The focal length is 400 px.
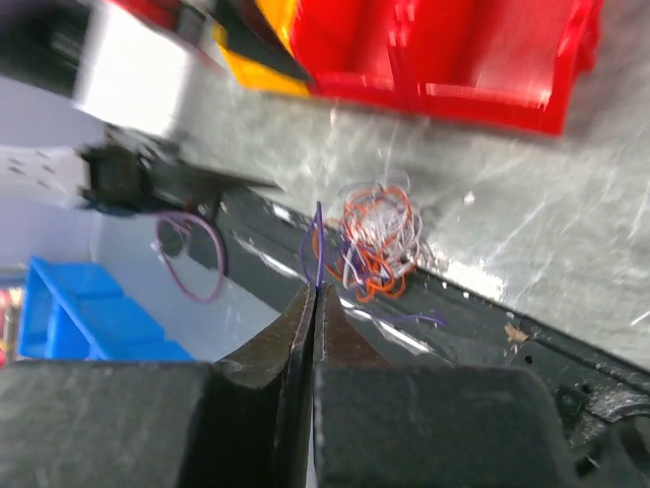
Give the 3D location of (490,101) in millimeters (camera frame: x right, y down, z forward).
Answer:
(113, -102, 286)

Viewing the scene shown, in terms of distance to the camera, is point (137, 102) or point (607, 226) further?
point (607, 226)

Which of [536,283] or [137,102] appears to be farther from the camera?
[536,283]

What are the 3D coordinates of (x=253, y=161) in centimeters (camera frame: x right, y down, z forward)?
(-10.2, -10.4, 51.2)

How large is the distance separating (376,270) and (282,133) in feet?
0.676

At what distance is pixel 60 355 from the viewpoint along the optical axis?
0.650 m

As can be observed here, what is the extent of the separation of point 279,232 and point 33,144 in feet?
1.760

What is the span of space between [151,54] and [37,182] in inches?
15.07

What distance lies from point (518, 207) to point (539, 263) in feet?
0.153

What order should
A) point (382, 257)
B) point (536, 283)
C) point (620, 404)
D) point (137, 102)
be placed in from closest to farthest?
point (137, 102), point (620, 404), point (536, 283), point (382, 257)

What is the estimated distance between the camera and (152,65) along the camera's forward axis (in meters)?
0.156

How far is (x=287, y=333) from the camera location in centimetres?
9.4

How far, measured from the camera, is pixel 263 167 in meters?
0.499

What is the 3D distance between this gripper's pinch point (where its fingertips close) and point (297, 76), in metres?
0.213

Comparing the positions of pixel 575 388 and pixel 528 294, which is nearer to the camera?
pixel 575 388

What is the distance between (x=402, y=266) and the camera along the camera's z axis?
37.9 centimetres

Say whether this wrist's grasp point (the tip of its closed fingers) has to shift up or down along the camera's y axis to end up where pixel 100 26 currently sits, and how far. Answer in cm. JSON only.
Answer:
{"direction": "up", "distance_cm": 10.8}

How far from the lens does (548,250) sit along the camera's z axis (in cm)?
30.4

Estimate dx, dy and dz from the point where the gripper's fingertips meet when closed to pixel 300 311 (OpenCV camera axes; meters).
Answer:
(-0.004, 0.001, -0.038)

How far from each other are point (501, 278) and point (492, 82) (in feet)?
0.529

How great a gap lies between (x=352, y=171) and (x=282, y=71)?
140 mm

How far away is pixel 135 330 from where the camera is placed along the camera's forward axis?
0.605m

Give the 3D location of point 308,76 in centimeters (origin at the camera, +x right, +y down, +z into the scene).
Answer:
(-1.9, -12.9, 31.1)

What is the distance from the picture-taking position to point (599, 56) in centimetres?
28.2

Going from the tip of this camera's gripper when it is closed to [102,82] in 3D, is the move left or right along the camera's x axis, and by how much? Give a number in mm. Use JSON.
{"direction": "left", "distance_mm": 92}

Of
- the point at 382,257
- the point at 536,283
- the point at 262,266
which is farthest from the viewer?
the point at 262,266

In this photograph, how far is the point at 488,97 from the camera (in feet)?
0.936
